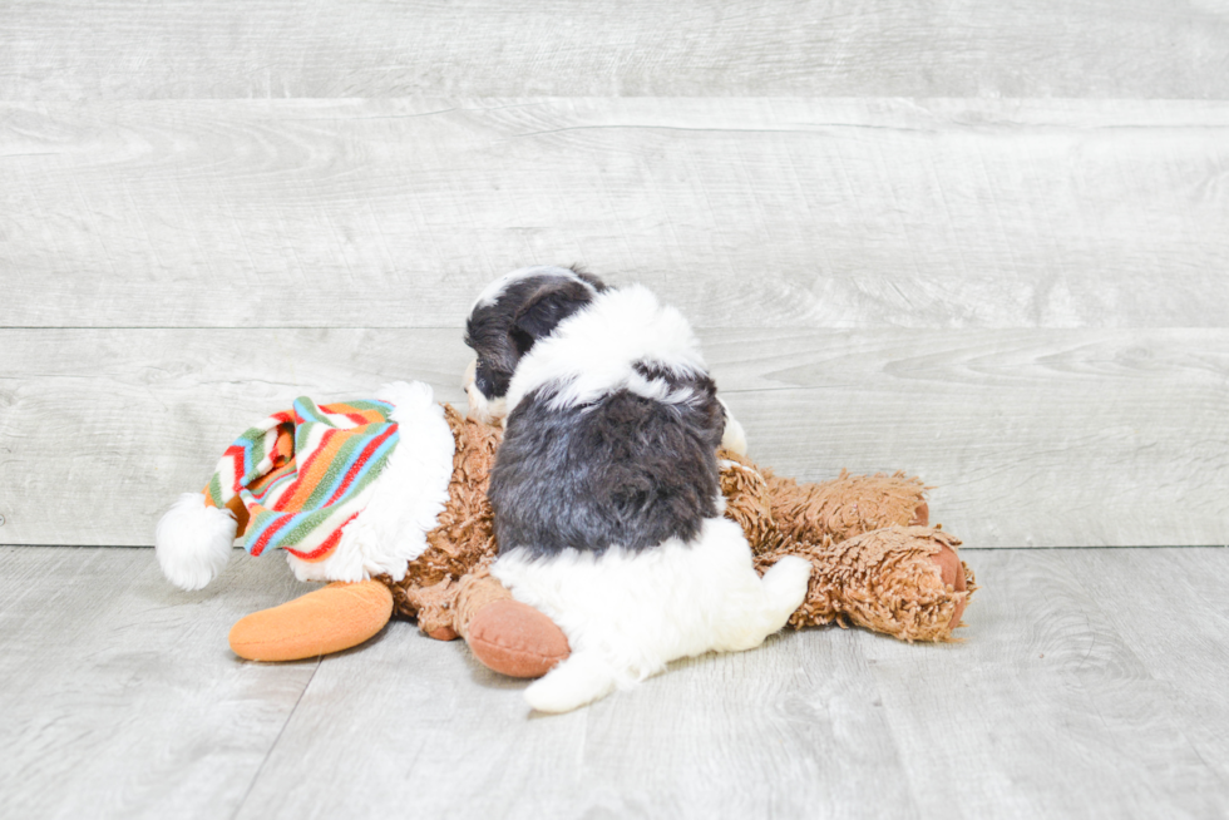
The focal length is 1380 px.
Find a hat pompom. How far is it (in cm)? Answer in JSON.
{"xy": [195, 541], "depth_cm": 75.0}
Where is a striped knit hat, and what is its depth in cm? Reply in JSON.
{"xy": [321, 490], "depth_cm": 75.5}
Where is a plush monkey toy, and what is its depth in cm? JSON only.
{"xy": [439, 533], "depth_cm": 76.5}
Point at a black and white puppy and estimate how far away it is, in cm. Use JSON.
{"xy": [613, 482], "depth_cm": 70.9}
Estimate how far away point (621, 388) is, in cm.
71.4
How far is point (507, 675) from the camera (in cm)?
71.7
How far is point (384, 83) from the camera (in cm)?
82.7
